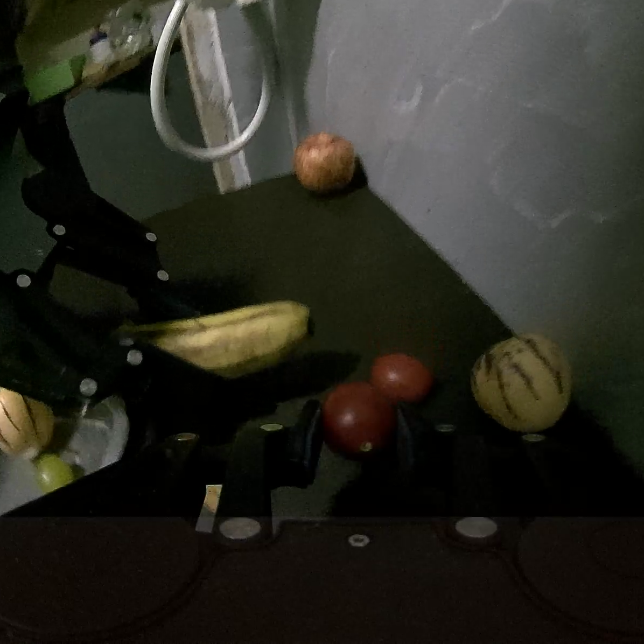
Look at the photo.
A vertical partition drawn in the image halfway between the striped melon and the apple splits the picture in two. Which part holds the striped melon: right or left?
right

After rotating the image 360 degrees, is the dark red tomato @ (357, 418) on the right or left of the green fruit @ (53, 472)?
right

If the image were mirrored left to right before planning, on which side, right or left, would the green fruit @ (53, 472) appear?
right

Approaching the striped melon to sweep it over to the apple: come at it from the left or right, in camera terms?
right

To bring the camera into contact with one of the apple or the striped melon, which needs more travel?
the apple

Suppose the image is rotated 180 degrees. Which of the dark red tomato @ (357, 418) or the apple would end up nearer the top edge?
the dark red tomato

